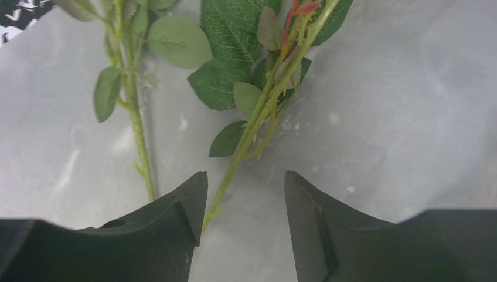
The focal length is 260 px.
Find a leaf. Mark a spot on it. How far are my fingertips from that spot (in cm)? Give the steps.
Where the fingertips would meet: at (245, 176), depth ≈ 14.9 cm
Leaf: at (178, 42), depth ≈ 16.0 cm
Ahead = object depth − fingertip depth = 16.0 − 14.9 = 1.1 cm
Right of the fingertips ≈ -4.3 cm
Down from the fingertips ≈ -8.3 cm
Straight-line distance = √(ahead² + right² + down²) = √(1.1² + (-4.3)² + (-8.3)²) = 9.4 cm
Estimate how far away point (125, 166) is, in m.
0.201
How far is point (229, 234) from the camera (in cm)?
19.5
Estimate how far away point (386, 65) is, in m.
0.144
